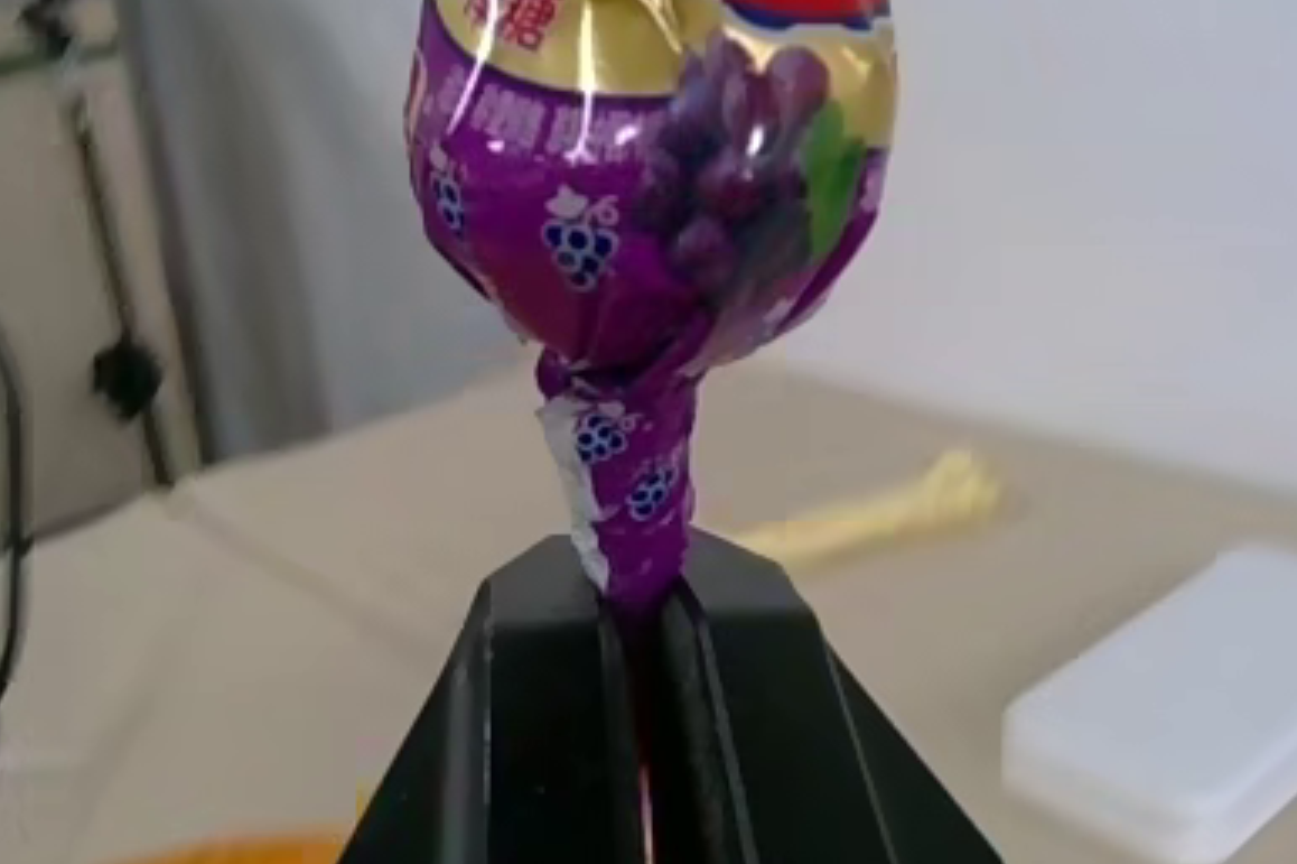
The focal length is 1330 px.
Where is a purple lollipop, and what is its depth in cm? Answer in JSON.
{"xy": [656, 115], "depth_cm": 6.9}
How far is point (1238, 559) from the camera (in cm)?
50.3
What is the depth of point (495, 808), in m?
0.065
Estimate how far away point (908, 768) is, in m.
0.069
